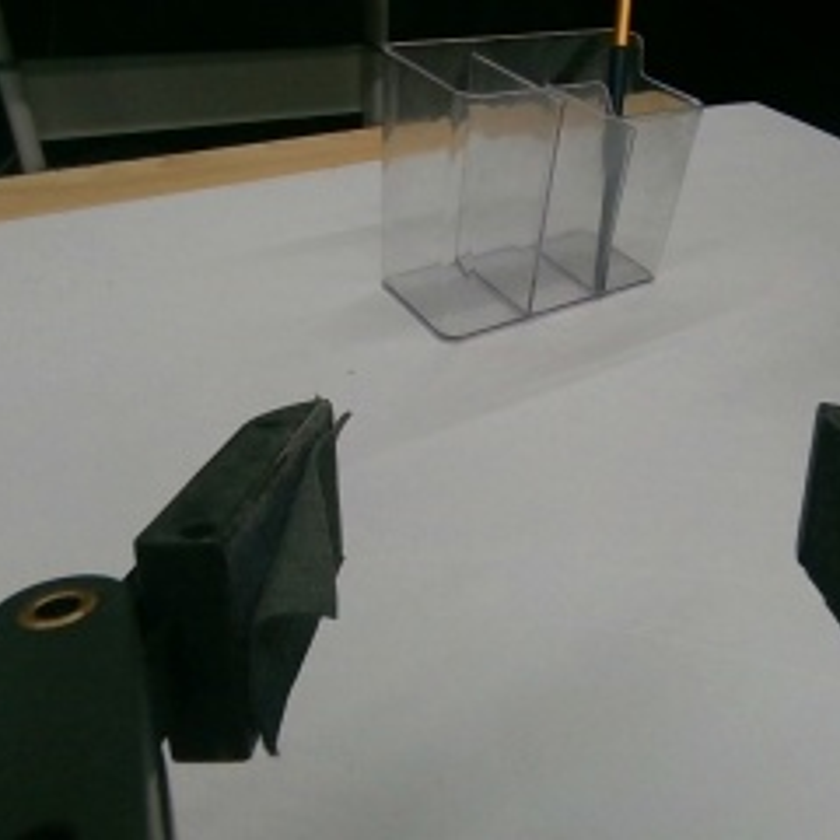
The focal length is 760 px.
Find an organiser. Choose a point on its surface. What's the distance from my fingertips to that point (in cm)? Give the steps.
Where the fingertips would meet: pixel (562, 471), depth ≈ 11.4 cm
Organiser: pixel (530, 176), depth ≈ 28.9 cm
Ahead = object depth − fingertip depth = 28.9 − 11.4 = 17.5 cm
Right of the fingertips ≈ 0.3 cm
Down from the fingertips ≈ -10.0 cm
Distance = √(ahead² + right² + down²) = √(17.5² + 0.3² + (-10.0)²) = 20.2 cm
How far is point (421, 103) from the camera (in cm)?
27.6
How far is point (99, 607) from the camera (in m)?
0.067
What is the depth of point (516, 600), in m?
0.222
